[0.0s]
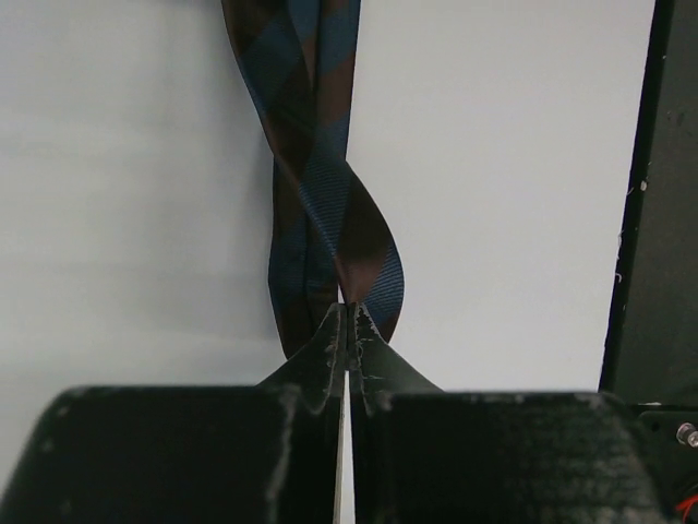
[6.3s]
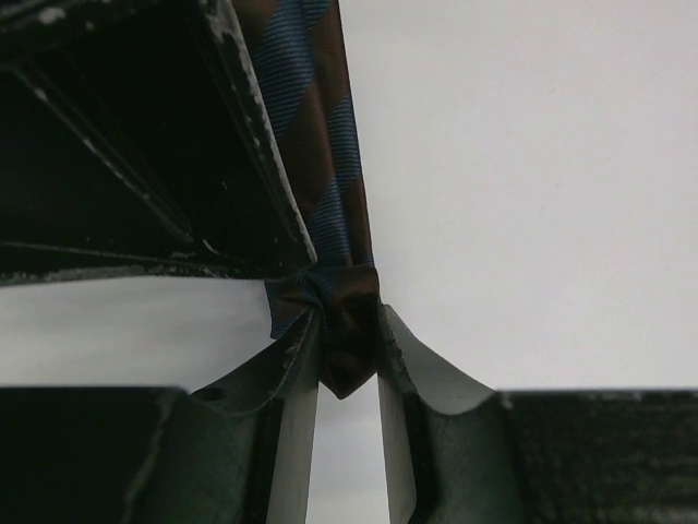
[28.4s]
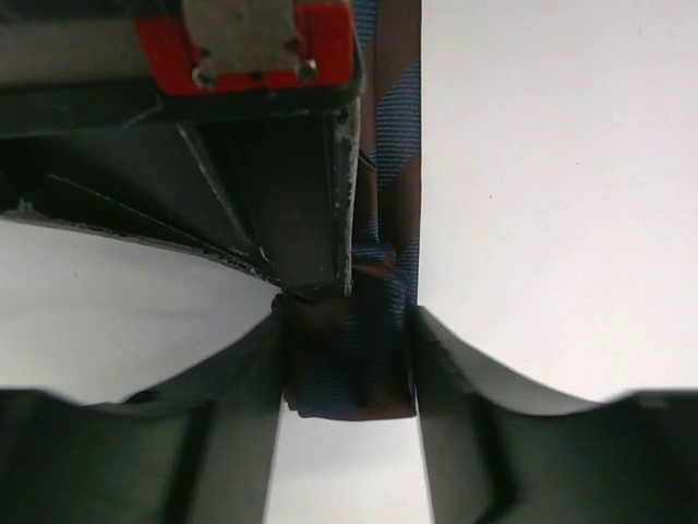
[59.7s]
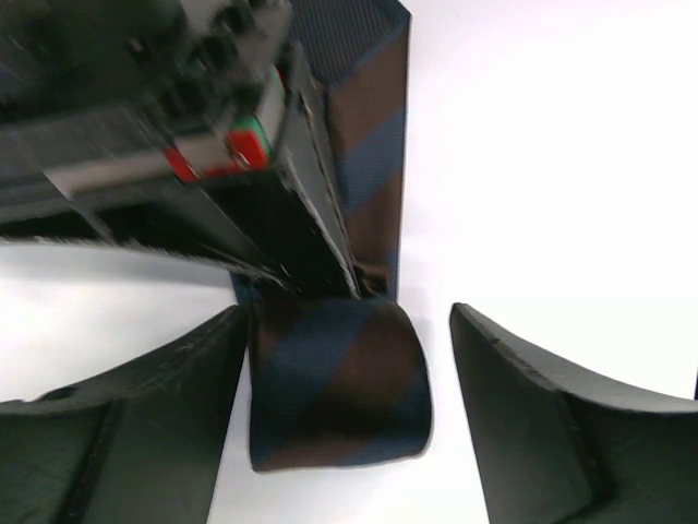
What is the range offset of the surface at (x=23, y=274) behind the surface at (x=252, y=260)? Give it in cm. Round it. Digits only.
3
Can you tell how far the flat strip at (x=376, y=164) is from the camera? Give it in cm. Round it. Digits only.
16
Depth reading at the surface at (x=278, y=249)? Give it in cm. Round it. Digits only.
13
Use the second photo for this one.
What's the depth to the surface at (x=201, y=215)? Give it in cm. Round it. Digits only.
9
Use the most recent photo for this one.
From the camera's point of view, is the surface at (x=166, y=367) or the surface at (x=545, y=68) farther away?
surface at (x=545, y=68)
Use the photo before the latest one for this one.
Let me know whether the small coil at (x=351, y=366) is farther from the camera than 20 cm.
No
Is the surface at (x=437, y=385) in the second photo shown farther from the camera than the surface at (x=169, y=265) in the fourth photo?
No
